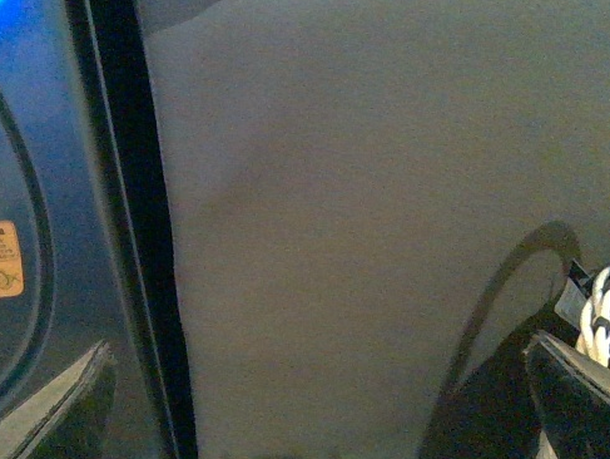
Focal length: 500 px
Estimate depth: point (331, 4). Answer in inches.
Around 10.4 in.
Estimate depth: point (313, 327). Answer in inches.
Around 14.8 in.
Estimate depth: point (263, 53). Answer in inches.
Around 10.8 in.
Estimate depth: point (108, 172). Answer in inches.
Around 11.8 in.
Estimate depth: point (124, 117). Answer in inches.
Around 11.9 in.
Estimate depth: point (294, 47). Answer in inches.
Around 10.8 in.
